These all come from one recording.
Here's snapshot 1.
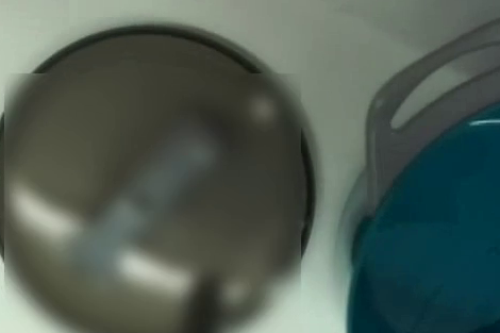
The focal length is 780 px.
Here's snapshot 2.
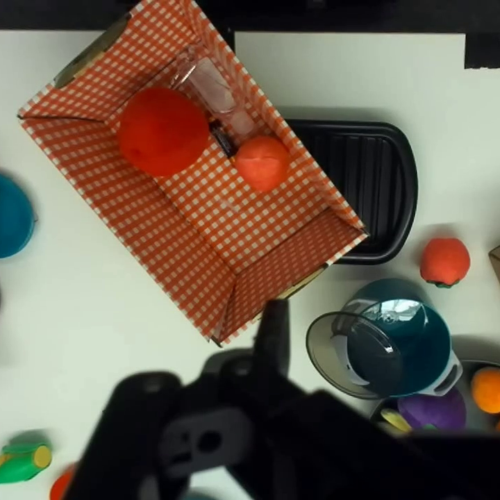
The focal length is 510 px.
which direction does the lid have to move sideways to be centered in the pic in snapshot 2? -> Left.
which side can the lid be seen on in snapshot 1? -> Left.
